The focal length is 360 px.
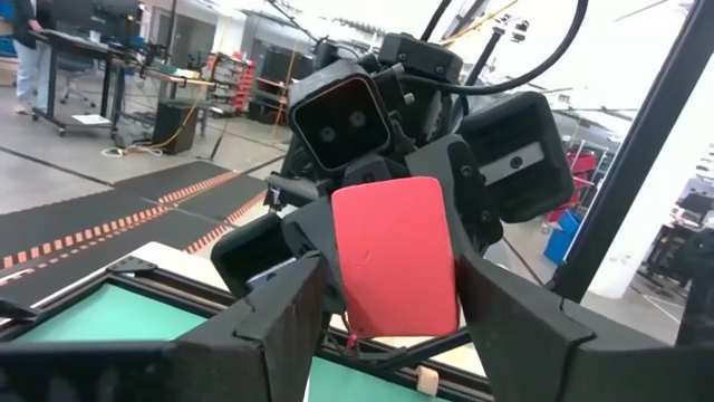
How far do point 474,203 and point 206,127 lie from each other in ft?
19.076

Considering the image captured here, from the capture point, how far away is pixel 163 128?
399.8 centimetres

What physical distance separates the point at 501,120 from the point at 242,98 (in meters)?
5.843

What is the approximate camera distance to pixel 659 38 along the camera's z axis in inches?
132.13

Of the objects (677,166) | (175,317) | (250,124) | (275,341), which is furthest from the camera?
(250,124)

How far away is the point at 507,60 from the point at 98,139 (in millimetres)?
4643

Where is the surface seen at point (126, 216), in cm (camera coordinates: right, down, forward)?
(-161.0, 8.1, 247.1)

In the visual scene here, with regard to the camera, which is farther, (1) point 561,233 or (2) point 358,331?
(1) point 561,233

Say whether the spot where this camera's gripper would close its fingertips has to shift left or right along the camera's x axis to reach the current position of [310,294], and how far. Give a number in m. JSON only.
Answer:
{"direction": "left", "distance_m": 0.021}

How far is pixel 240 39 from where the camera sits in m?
5.117

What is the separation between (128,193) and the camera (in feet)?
9.198

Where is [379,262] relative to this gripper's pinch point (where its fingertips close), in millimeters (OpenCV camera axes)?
(-5, -4, -15)

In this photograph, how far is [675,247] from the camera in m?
4.772

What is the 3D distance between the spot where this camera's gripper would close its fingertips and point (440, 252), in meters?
0.021

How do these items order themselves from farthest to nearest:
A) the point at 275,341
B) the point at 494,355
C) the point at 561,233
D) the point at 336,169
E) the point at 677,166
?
1. the point at 561,233
2. the point at 677,166
3. the point at 336,169
4. the point at 494,355
5. the point at 275,341

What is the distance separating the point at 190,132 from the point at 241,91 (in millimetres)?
1460

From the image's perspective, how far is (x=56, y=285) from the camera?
1.693 metres

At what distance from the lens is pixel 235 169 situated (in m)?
4.176

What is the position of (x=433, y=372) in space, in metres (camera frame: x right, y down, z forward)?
(0.125, 0.286, 0.613)

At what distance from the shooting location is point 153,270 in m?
0.676

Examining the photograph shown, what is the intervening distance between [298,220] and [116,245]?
2439 millimetres

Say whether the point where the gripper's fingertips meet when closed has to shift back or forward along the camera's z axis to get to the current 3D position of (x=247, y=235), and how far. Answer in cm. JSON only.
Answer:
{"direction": "forward", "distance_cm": 7.4}

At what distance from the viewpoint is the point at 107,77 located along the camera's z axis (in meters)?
3.813

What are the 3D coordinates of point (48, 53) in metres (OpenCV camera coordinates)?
(-2.998, -1.454, 3.441)

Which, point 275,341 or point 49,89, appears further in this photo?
point 49,89

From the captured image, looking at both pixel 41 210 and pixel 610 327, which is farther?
pixel 41 210

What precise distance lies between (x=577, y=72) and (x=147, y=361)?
5.021 m
